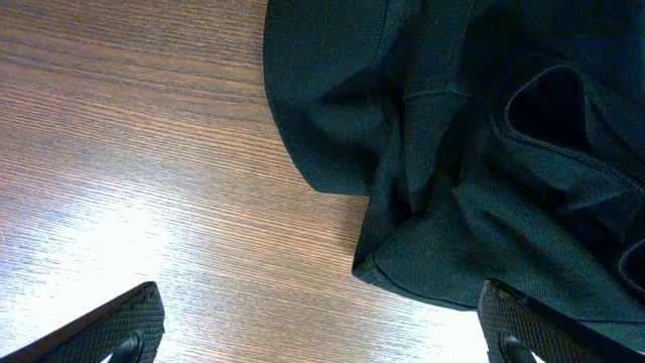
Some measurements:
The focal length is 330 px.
The TCP must translate sideways to align with the black fabric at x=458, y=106, by 63 millimetres right.
To bring the jaws onto the black fabric vertically in the wrist view, the gripper should travel 37 millimetres up.
The forward offset of the black fabric from the gripper's fingertips along the approach axis is 81 millimetres.
